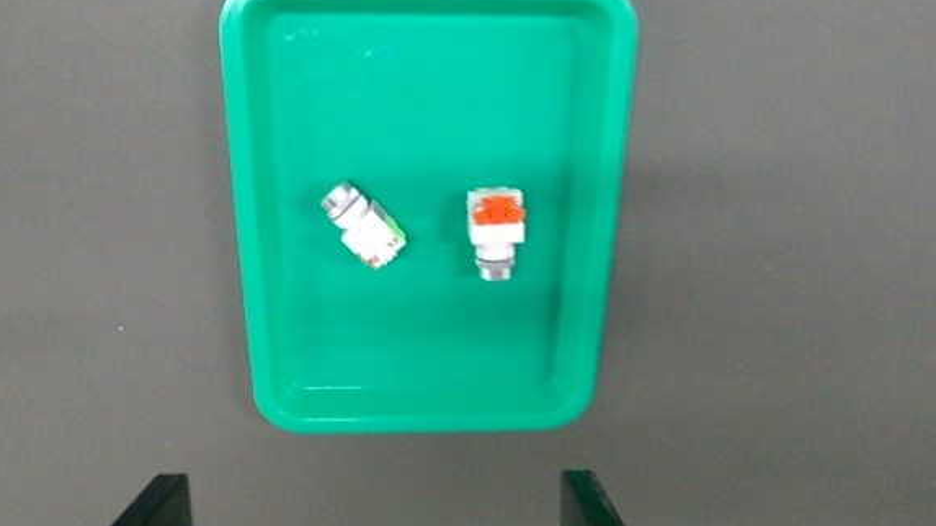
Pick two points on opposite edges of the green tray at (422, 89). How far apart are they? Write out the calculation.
Physical size ≈ 26.2 cm
Edges: (236, 202), (616, 202)
Size in pixels = 616 - 236 = 380 px
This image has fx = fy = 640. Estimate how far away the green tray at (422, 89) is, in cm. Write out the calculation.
Depth = focal length * physical size / size in pixels = 640 * 26.2 / 380 = 44.1 cm
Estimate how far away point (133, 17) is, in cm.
41.2
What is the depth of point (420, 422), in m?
0.50
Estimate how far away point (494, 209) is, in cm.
43.8
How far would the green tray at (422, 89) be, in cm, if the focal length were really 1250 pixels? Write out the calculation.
Depth = focal length * physical size / size in pixels = 1250 * 26.2 / 380 = 86.2 cm
